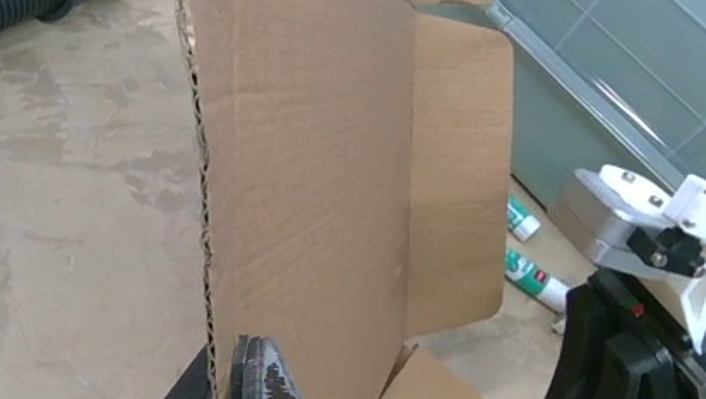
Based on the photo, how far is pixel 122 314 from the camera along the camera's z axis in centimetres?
40.7

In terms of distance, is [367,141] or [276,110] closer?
[276,110]

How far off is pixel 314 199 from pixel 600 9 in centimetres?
39.6

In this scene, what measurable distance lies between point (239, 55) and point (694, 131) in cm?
44.8

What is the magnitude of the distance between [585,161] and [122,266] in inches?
13.69

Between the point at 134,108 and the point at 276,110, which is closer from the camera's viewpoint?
the point at 276,110

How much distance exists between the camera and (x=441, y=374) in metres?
0.413

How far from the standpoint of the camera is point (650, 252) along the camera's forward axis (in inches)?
11.08

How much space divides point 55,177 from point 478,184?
0.256m

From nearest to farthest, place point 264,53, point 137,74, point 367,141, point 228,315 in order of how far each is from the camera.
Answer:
point 228,315 < point 264,53 < point 367,141 < point 137,74

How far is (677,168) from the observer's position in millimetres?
528

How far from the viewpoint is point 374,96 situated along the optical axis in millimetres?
266

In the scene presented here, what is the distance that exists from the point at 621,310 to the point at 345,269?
144mm

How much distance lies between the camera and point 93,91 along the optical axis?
19.60 inches

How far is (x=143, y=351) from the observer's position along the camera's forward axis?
39.9cm

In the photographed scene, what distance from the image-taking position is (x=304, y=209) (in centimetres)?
19.4

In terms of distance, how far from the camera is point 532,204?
0.625 meters

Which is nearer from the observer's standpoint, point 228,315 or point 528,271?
point 228,315

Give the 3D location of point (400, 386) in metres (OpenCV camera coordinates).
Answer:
(0.025, 0.103, 0.405)

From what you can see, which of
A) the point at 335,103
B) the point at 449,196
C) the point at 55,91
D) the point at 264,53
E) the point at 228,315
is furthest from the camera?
the point at 55,91

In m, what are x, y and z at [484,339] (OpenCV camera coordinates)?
(0.089, 0.097, 0.514)

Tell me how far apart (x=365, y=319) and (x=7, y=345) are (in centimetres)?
21.0

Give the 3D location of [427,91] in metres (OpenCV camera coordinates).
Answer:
(0.032, -0.048, 0.339)
